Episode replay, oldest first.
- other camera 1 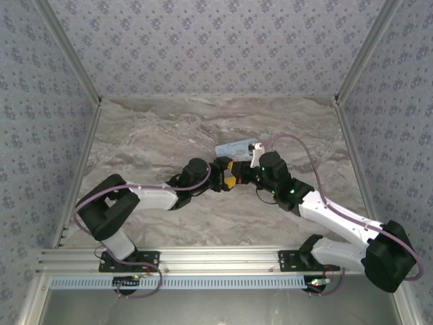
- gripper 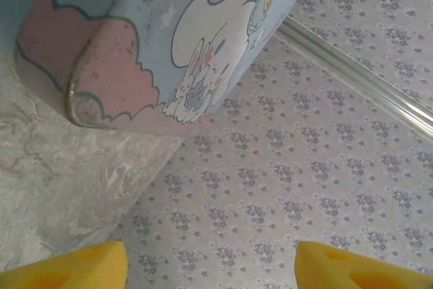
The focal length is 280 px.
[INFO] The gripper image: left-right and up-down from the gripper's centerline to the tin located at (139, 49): 2 centimeters to the left, then 6 centimeters up
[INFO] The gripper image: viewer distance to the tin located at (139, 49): 7 centimeters
